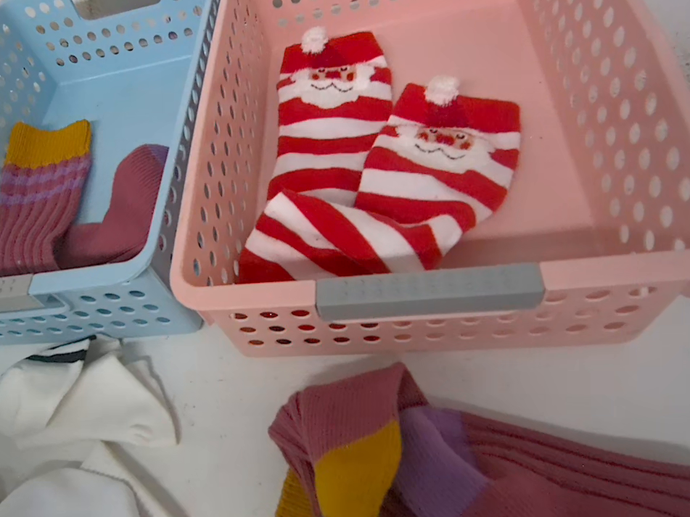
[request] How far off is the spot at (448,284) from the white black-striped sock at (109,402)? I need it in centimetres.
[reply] 18.8
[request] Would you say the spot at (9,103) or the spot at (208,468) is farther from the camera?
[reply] spot at (9,103)
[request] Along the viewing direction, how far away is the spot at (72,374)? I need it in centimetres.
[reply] 24.3
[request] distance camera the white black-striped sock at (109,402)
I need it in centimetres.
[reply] 24.9
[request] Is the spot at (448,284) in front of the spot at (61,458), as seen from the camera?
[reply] Yes
